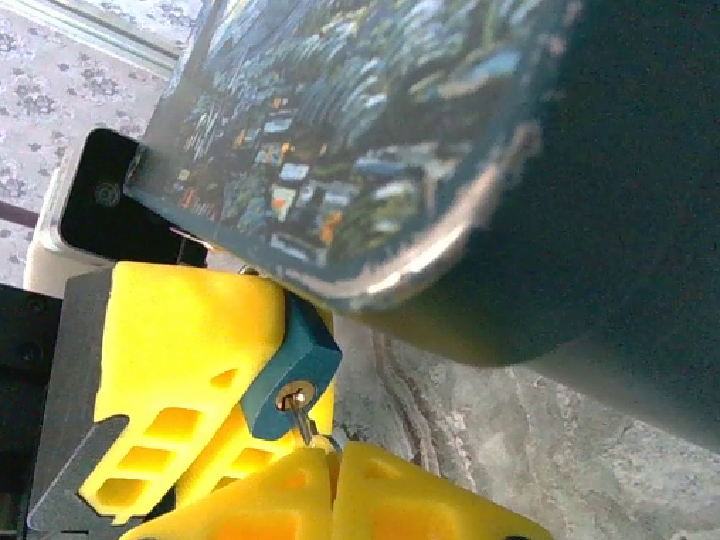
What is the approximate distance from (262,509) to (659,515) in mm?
71

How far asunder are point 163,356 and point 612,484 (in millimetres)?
86

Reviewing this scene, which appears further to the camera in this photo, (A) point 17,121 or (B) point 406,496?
(A) point 17,121

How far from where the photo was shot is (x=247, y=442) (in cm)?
11.2

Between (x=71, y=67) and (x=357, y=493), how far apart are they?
0.772m

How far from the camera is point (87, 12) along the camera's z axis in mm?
678

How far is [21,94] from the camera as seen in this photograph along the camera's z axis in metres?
0.651

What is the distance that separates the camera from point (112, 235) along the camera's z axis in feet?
0.522

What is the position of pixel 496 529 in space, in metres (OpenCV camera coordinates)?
(0.016, 0.031, 0.066)

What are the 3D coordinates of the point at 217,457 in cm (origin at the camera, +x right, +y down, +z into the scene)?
(-3.0, 3.9, 11.3)

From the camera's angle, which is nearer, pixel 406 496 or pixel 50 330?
pixel 406 496

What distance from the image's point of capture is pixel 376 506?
2.84 inches

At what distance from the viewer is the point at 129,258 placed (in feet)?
0.535

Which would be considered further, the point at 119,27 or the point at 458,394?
the point at 119,27

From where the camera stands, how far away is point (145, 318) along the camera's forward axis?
9.5 cm

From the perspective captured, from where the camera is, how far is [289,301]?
4.12 inches

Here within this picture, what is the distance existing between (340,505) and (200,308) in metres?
0.044

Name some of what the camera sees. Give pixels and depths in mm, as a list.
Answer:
- padlock (302, 353): 98 mm
- key (295, 414): 104 mm
